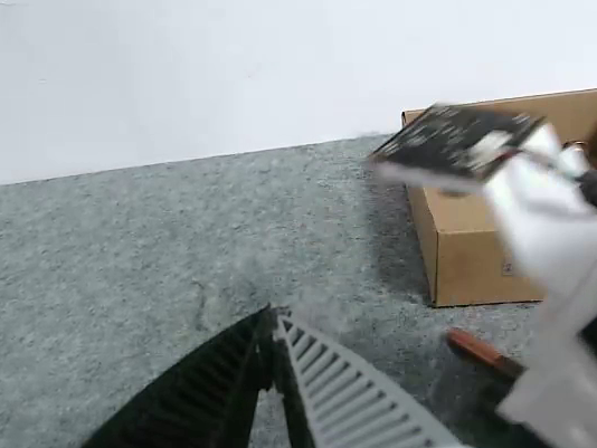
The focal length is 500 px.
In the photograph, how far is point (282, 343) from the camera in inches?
4.64

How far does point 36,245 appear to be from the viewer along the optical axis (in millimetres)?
399

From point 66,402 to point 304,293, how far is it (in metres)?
0.14

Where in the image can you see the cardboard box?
(499, 241)

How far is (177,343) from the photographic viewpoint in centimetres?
28.7

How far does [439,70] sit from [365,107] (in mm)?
69

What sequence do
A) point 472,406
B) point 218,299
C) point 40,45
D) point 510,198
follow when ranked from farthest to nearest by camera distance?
1. point 40,45
2. point 218,299
3. point 472,406
4. point 510,198

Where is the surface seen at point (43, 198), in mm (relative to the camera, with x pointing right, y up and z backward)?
(-233, 23, -463)

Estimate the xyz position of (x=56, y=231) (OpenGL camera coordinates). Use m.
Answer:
(-0.197, -0.006, -0.412)

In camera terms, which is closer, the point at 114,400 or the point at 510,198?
the point at 510,198

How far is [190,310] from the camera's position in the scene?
310mm

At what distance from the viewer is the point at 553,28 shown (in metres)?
0.41

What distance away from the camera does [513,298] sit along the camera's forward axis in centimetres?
27.1

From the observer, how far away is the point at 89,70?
0.44 metres

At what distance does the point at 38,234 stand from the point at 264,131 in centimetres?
21.1

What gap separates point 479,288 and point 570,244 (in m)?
0.14

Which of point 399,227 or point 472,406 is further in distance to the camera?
point 399,227

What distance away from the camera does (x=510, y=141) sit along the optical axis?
0.14m
